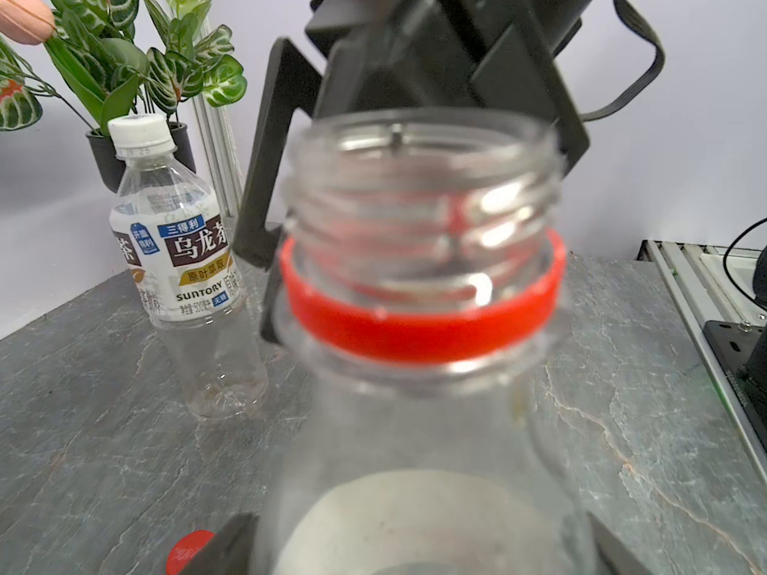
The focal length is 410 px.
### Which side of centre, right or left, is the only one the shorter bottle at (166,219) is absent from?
Right

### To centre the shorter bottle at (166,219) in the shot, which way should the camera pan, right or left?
Left

